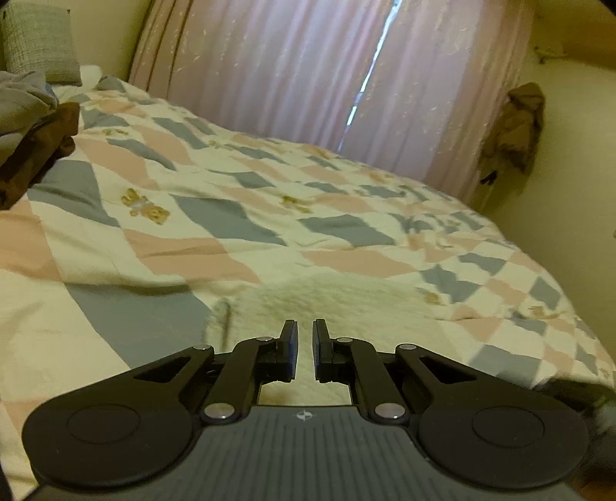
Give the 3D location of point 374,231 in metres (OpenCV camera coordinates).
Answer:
(0.151, -0.067, 0.636)

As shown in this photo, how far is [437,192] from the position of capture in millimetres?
1381

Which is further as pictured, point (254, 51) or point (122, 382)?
point (254, 51)

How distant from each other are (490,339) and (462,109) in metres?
1.912

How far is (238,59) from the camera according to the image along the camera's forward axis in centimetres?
138.5

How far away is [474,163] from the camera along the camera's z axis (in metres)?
1.866

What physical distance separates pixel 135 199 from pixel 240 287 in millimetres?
222

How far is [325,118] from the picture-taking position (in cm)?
166.5

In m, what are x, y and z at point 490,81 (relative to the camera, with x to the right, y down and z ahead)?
(1.358, -1.334, 1.498)

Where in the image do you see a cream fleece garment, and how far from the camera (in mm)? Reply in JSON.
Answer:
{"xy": [347, 305], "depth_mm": 243}

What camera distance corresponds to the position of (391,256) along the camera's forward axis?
0.553m

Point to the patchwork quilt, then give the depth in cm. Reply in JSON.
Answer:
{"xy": [216, 216], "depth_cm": 44.6}

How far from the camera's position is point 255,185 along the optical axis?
0.641 meters

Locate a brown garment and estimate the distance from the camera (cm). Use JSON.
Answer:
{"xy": [512, 127], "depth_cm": 146.7}

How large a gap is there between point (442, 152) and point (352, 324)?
206.3cm

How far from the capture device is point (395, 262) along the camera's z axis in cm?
52.8

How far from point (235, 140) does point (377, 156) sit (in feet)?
3.878

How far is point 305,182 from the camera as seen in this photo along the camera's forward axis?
82.4 cm

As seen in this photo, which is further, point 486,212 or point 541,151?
point 486,212
